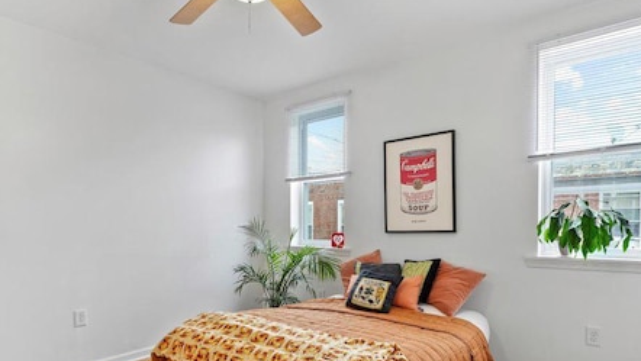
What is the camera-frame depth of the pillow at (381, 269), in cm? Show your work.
Edge pixels: (356, 269), (402, 269)
Actual size across the line of sight ≈ 36.0 cm
Size in the image = 402 − 356 = 46 px
Focal length ≈ 410 px
Depth = focal length × actual size / size in the image = 410 × 36.0 / 46 = 320.9 cm
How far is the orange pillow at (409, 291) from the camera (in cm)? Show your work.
Edge pixels: (416, 276), (412, 310)
Actual size across the line of sight ≈ 24.8 cm
Size in the image = √((416 − 412)² + (310 − 276)²) = 34 px
Depth = focal length × actual size / size in the image = 410 × 24.8 / 34 = 299.1 cm
